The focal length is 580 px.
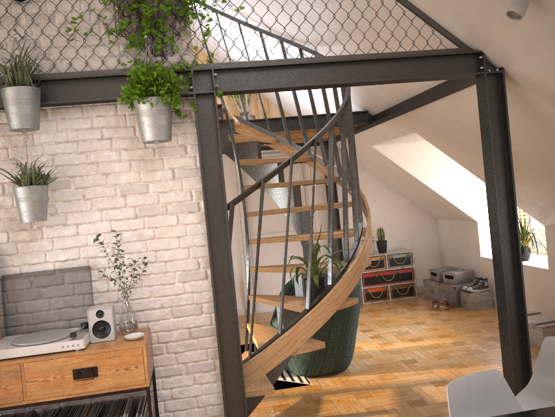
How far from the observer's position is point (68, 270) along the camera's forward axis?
3.47 metres

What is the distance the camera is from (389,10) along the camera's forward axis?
3.74m

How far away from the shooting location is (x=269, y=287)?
27.7 ft

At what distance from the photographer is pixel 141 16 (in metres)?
3.45

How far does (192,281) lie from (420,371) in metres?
2.58

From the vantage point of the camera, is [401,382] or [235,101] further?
[235,101]

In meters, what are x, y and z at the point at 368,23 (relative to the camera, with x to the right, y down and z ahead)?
(0.69, -1.41, 4.37)

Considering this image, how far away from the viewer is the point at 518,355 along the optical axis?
3885 millimetres

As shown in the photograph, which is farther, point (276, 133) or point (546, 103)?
point (276, 133)

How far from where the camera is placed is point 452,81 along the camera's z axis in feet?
14.3

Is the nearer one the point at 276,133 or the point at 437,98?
the point at 437,98

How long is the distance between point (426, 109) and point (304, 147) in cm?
177

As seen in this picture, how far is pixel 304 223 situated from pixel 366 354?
1.77 meters

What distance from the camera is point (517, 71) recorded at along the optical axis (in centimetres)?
373

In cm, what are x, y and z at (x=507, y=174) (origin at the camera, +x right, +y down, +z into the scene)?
(155, -23, 386)

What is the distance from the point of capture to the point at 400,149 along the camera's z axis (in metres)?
7.42

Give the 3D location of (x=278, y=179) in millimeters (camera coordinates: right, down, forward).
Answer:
(9, -262, 5255)

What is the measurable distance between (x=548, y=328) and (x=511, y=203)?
2242 mm

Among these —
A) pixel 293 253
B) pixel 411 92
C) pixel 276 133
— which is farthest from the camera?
pixel 293 253

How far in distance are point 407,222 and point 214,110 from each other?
5.77 metres

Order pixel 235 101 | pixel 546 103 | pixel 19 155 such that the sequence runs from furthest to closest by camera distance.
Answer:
pixel 235 101
pixel 546 103
pixel 19 155

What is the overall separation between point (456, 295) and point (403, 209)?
1.71 metres

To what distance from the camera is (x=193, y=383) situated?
360 cm
